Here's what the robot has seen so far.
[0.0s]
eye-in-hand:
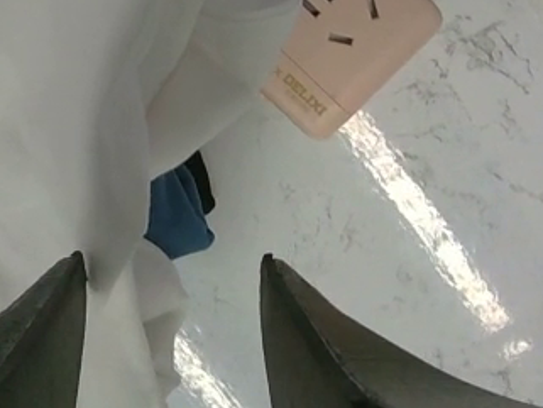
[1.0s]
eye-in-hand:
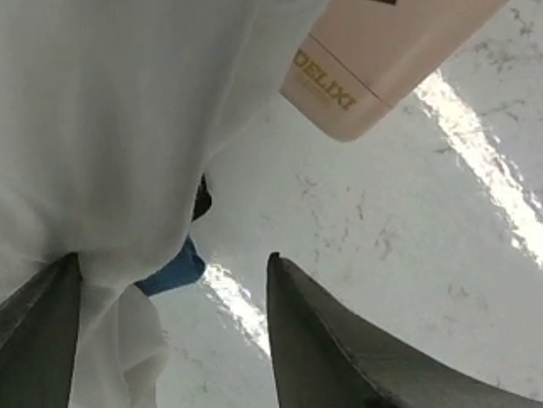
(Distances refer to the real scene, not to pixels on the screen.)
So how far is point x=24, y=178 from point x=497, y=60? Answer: around 14.0 cm
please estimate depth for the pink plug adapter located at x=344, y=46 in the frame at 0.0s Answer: around 21.5 cm
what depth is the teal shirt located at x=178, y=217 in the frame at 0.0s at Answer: around 21.8 cm
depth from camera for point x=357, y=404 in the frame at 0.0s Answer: around 7.4 cm
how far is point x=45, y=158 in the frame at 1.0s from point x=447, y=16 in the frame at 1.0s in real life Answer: around 9.0 cm
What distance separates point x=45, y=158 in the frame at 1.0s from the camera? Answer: around 13.8 cm
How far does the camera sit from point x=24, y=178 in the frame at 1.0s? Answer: around 14.0 cm
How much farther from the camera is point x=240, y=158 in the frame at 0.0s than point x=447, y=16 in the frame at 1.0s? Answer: 14.1 cm
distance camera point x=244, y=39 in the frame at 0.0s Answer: around 16.2 cm
